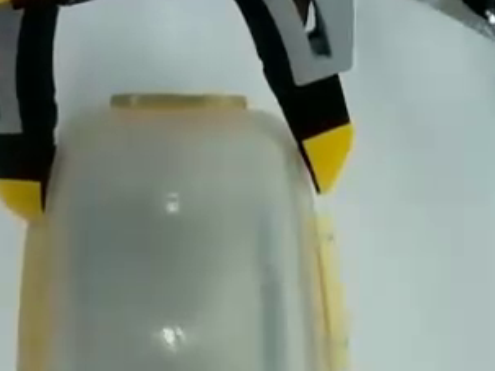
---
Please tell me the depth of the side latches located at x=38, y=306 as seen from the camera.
Roughly 114 millimeters.

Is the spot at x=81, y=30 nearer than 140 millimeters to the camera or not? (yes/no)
No

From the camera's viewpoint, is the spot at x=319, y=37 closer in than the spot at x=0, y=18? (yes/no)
No

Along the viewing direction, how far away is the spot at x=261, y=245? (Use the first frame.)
It's about 149 millimeters away.

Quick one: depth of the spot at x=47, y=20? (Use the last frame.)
The spot at x=47, y=20 sits about 84 millimeters away.

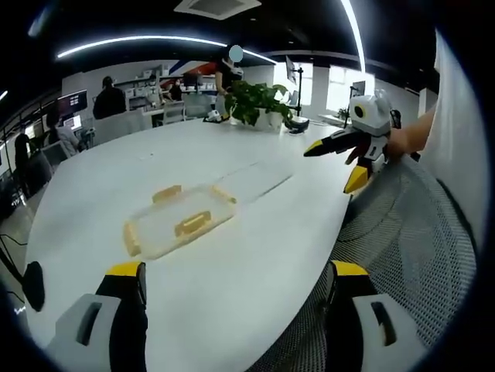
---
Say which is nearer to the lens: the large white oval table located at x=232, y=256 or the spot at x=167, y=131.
The closer one is the large white oval table located at x=232, y=256.

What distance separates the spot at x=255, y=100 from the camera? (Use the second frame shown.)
It's 739 millimeters away.

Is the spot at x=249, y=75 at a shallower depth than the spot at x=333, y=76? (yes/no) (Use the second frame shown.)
No

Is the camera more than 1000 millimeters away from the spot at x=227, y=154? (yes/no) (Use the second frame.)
No

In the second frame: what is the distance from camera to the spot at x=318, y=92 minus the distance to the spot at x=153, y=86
The gap is 740 millimeters.

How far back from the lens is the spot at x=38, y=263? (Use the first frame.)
Its depth is about 122 millimeters.

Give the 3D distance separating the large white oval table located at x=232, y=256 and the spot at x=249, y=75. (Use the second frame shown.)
Roughly 7250 millimeters in a straight line.

